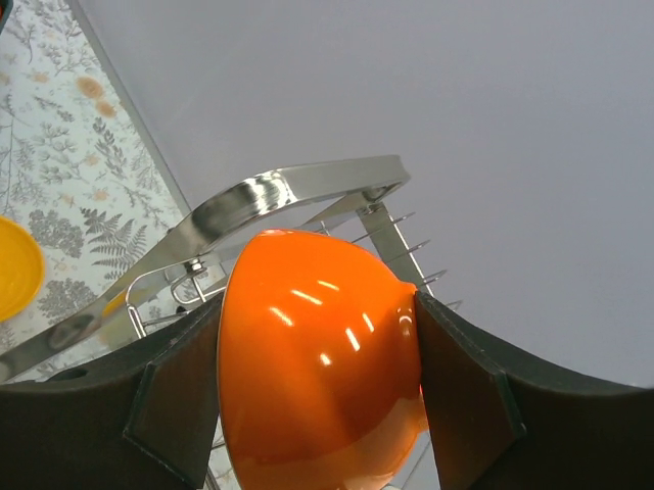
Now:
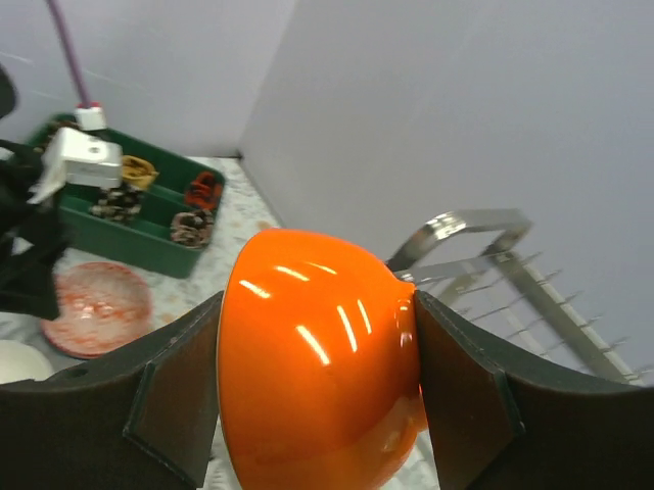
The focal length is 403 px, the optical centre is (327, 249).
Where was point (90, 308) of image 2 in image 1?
out of view
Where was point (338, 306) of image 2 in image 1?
moved
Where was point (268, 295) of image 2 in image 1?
moved
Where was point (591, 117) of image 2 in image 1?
[519, 33]
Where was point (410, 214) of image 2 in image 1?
[280, 111]
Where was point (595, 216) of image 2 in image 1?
[487, 165]
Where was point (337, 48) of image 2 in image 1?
out of view
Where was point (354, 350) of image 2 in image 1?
moved
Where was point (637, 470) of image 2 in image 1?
on the gripper
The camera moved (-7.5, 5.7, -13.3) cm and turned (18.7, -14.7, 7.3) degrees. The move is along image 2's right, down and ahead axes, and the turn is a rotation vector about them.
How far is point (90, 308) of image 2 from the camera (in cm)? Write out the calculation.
Match in image 1: out of view, so can't triangulate
Depth ≈ 51.1 cm
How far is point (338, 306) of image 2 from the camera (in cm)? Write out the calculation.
Match in image 1: it moved, so can't triangulate
Depth ≈ 13.1 cm
